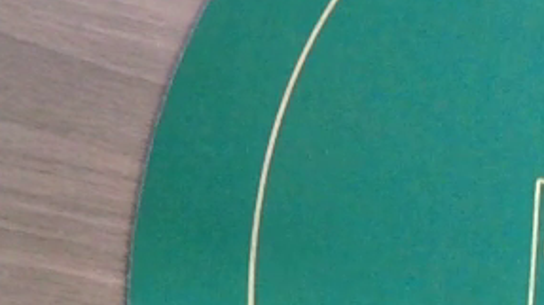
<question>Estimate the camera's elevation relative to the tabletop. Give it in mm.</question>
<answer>Around 221mm</answer>
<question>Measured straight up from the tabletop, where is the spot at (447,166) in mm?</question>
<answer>Around 0mm</answer>
